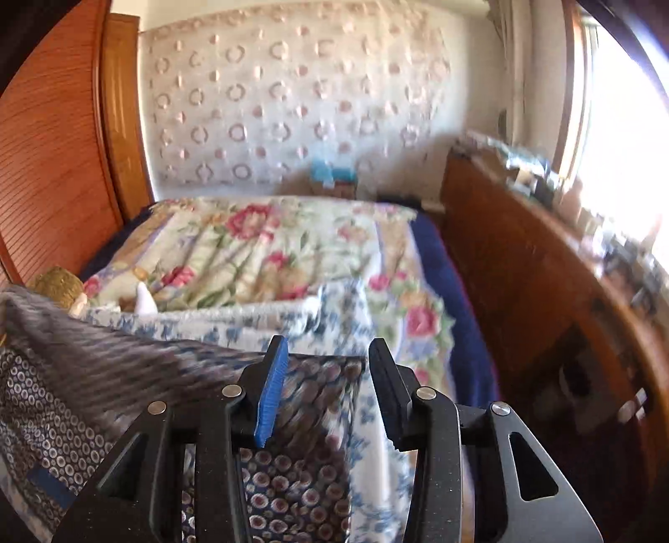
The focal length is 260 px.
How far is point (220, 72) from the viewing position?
128.6 centimetres

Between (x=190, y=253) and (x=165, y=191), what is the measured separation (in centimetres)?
151.8

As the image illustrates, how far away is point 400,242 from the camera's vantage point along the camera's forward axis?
3.351ft

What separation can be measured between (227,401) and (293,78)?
1.92 meters

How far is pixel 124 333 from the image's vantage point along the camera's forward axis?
29.2 centimetres

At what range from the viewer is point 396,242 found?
3.365ft

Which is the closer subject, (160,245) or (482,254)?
(160,245)

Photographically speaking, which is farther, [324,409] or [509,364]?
[509,364]

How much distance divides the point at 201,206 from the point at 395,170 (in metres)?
1.38

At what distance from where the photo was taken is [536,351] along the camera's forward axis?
0.81 meters

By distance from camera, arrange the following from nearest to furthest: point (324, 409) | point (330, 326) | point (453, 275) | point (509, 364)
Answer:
point (324, 409) → point (330, 326) → point (453, 275) → point (509, 364)

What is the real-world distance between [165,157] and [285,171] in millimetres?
1072

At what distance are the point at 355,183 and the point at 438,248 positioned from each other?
2.952 ft

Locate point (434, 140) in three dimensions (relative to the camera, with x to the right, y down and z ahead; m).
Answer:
(0.789, -1.011, 1.604)

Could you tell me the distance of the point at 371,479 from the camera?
188 mm

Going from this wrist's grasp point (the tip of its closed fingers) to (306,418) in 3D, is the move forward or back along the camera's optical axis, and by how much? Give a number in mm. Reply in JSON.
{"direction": "forward", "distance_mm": 97}

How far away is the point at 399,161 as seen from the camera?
1.73 m

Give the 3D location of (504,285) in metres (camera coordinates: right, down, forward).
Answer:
(0.910, 0.046, 1.099)

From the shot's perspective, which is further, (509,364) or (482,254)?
(482,254)

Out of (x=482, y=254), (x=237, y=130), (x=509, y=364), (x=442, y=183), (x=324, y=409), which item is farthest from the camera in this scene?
(x=442, y=183)

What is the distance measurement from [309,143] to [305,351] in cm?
175.6

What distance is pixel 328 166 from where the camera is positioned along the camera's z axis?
1.76 meters

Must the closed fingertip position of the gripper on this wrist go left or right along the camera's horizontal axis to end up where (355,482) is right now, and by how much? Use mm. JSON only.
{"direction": "right", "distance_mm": 25}

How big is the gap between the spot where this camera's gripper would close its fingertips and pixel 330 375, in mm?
159

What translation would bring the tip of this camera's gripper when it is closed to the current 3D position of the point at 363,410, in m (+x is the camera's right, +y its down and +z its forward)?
(0.038, 0.109, 0.120)

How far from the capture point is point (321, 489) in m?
0.17

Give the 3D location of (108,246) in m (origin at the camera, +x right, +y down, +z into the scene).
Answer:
(-0.981, -0.134, 0.831)
